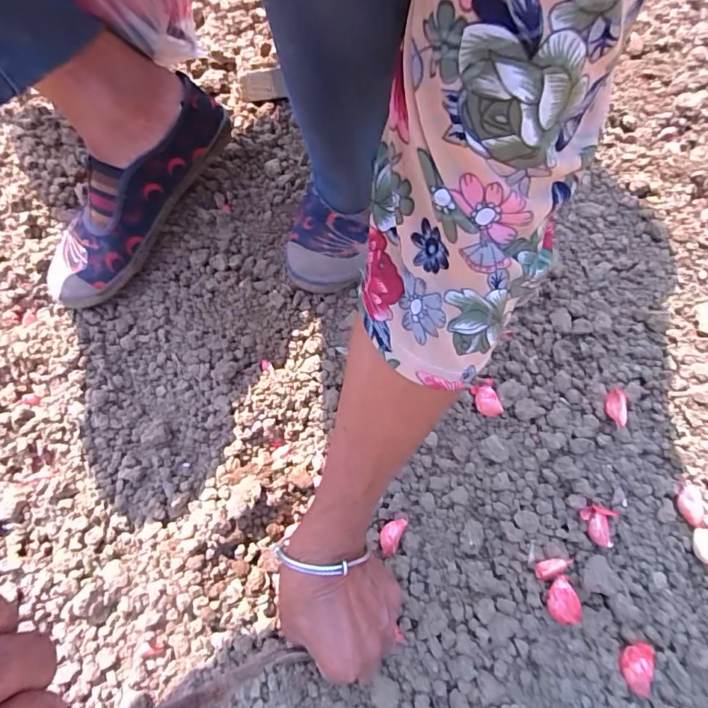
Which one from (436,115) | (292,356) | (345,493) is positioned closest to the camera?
(436,115)

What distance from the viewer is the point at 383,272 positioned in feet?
0.74

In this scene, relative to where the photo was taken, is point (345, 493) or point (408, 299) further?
point (345, 493)

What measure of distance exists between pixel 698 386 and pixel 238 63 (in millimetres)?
578

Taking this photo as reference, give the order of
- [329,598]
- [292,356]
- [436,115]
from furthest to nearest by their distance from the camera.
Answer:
[292,356]
[329,598]
[436,115]

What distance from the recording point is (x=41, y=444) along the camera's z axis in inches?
16.99

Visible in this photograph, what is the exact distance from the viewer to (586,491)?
40.8cm

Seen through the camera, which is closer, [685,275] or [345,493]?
[345,493]

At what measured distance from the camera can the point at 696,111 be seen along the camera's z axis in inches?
20.37

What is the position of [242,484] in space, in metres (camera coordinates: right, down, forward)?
(-0.094, 0.109, 0.405)

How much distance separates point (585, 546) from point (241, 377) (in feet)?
1.08

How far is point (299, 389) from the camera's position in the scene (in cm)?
43.7

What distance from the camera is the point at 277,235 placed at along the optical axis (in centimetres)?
49.7

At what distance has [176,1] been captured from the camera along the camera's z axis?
16.12 inches

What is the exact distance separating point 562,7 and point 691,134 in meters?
0.52

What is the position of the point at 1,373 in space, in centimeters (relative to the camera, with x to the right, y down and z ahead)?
(-33.1, 1.8, 45.1)

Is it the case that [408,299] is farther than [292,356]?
No

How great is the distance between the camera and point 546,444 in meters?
0.42

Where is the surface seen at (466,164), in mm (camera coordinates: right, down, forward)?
(39, -65, 166)

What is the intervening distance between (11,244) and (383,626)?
0.50 metres

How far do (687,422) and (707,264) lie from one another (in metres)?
0.16

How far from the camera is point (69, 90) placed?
0.38m

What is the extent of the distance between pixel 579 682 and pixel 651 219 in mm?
420
